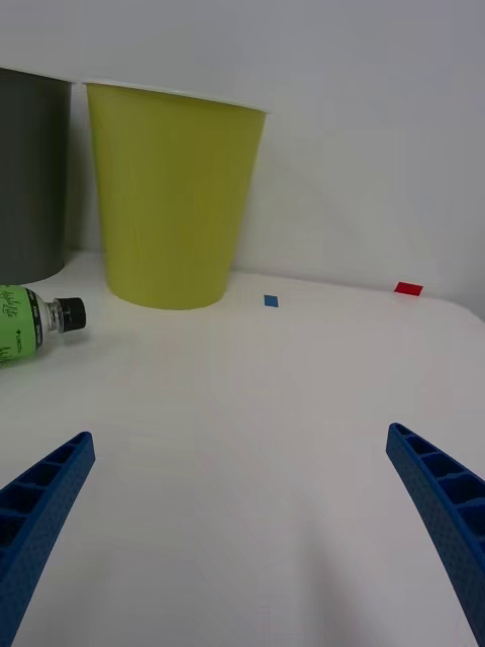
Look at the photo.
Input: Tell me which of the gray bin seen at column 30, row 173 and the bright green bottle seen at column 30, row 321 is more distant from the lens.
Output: gray bin
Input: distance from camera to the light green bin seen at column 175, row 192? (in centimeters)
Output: 41
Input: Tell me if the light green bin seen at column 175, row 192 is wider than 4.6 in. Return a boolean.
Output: True
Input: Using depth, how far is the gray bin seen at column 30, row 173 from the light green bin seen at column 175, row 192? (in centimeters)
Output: 17
